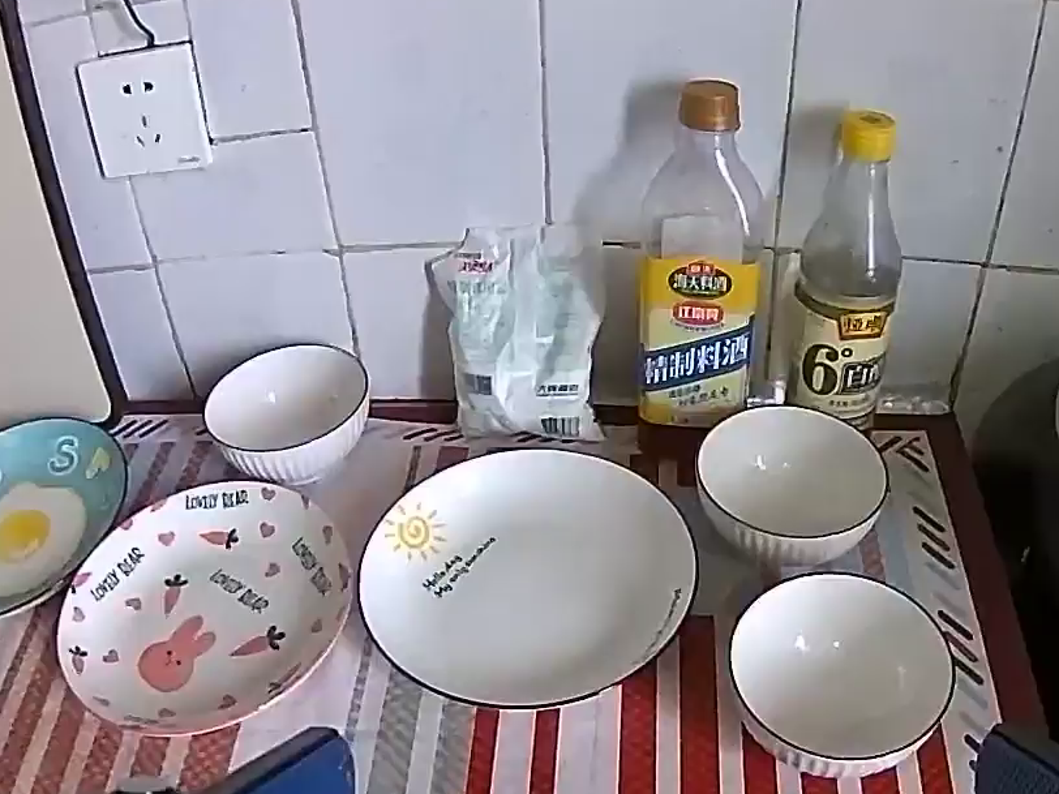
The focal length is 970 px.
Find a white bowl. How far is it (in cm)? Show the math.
Pixel: (840, 669)
Endpoints: (732, 674), (954, 674)
Size in the image = 954 - 732 = 222 px
Real size ~ 11.5 cm
Depth = focal length * real size / size in the image = 970 * 11.5 / 222 = 50.2 cm
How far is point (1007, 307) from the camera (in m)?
0.653
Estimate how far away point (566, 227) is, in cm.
61.4
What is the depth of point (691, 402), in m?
0.630
